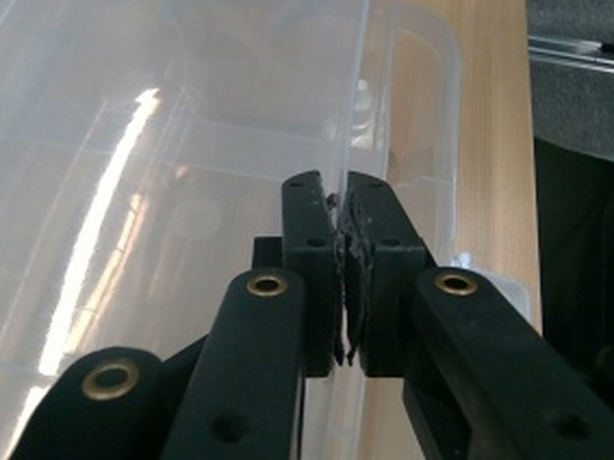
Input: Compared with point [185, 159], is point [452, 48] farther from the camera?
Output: No.
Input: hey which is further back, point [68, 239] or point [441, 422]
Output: Point [68, 239].
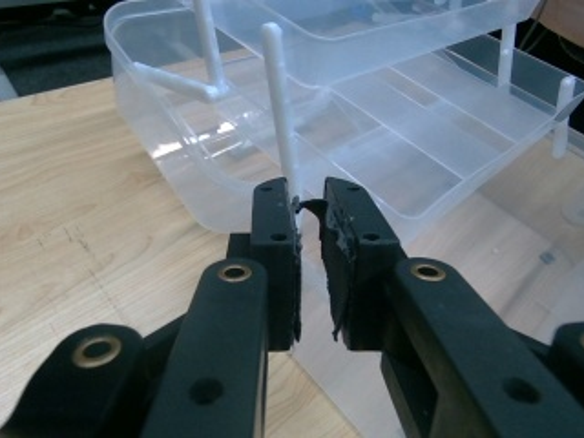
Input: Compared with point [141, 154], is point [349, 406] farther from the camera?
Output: No.
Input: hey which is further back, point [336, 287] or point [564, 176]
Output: Point [564, 176].
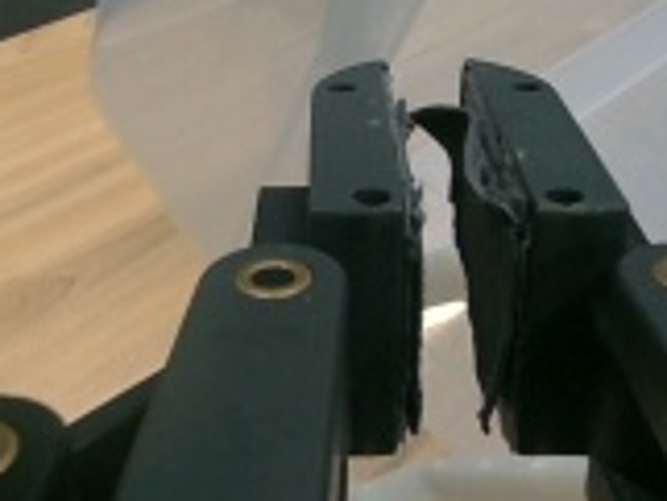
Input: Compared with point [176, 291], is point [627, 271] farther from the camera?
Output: No.
